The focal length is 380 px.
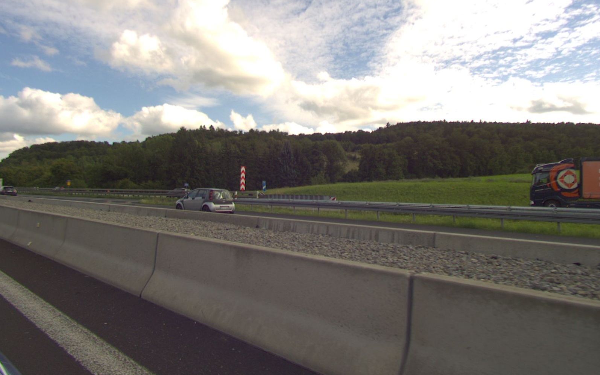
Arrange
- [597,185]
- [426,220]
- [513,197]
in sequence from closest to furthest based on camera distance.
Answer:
[426,220] < [597,185] < [513,197]

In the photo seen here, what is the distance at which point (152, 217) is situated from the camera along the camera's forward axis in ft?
32.4

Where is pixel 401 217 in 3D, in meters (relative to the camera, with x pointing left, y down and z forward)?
(-5.92, 1.67, 22.05)

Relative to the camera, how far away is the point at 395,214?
22.9 meters

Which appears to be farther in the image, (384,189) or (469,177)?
(469,177)

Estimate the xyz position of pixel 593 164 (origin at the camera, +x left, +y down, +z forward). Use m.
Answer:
(-20.91, -1.61, 26.94)

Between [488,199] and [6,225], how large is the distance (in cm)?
4154

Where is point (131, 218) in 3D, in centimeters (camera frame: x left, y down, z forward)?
(416, 74, 926)

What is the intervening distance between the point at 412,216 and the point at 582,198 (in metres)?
14.6

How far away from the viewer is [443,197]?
44.1 m

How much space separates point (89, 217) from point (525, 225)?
17786mm

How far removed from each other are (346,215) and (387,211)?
2601 millimetres

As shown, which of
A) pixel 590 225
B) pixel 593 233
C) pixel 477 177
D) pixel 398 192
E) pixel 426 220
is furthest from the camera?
pixel 477 177

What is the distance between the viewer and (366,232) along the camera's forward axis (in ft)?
44.7

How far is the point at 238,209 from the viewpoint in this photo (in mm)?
17504

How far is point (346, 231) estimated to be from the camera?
542 inches

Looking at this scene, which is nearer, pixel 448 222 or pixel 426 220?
pixel 448 222

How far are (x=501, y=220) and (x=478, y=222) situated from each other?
95 centimetres

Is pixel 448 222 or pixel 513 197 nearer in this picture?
pixel 448 222

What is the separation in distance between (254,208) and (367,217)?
22.1 ft

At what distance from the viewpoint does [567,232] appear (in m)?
14.7

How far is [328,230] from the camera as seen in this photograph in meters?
14.3

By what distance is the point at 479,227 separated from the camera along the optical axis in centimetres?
1652
